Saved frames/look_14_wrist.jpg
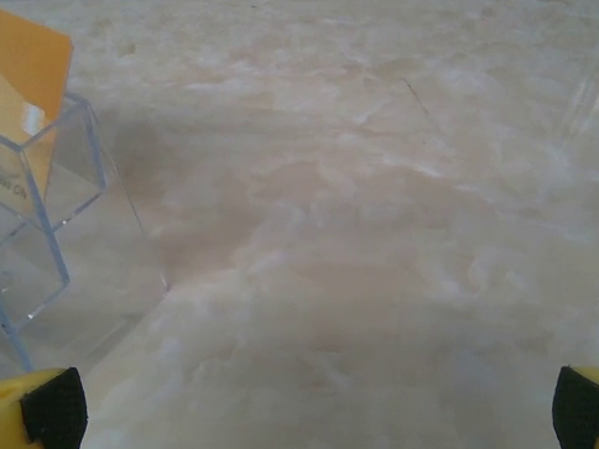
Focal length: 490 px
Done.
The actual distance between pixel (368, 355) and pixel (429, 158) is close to 0.119 m.
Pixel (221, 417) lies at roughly 0.175 m from the camera.
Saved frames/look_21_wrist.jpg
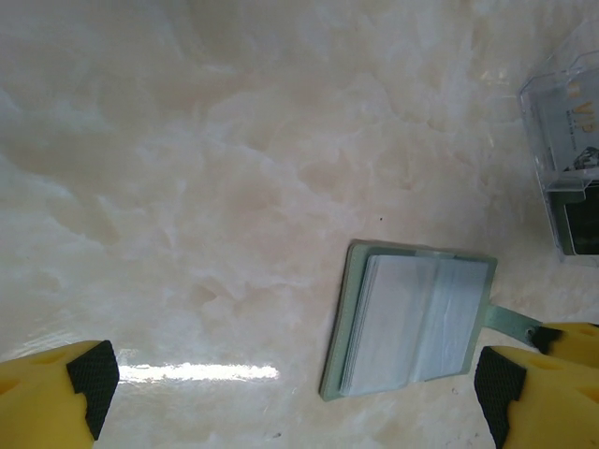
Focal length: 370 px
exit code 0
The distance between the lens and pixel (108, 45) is 0.144 m.
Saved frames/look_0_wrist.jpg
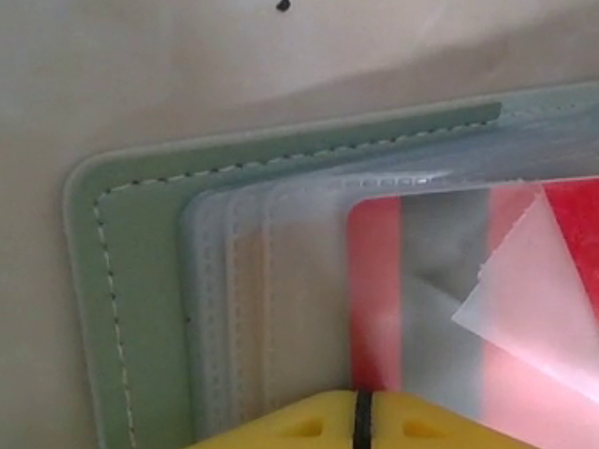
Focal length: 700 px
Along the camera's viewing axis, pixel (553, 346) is 0.099 m out.
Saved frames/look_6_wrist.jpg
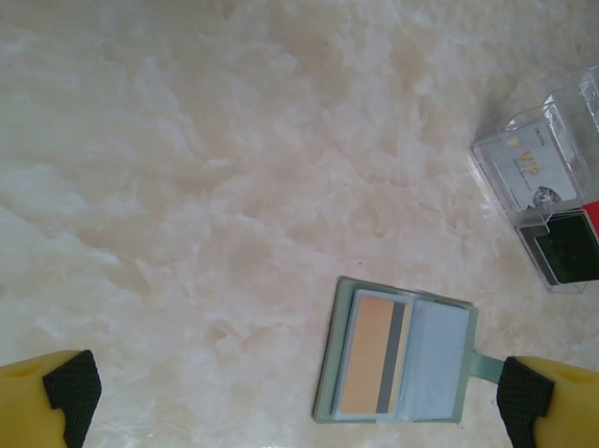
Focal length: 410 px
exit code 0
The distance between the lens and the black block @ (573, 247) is 0.397 m.
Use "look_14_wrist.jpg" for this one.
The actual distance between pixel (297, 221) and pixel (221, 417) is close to 0.095 m.
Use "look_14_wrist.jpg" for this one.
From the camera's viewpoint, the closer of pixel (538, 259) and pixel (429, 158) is pixel (538, 259).
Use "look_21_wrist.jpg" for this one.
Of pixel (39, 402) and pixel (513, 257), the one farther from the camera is pixel (513, 257).
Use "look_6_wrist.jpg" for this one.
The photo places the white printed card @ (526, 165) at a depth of 0.372 m.
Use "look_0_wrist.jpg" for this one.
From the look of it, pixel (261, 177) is 0.084 m from the camera.
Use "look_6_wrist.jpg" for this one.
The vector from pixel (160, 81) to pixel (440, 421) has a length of 0.348 m.
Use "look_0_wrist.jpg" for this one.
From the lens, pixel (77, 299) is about 0.081 m away.
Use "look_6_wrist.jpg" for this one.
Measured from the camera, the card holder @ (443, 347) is 0.349 m away.
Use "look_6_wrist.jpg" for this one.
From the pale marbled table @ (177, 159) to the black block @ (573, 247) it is 0.377 m.
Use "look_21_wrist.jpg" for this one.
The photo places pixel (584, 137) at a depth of 0.290 m.
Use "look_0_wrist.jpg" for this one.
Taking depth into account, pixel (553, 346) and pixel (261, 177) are 0.049 m apart.
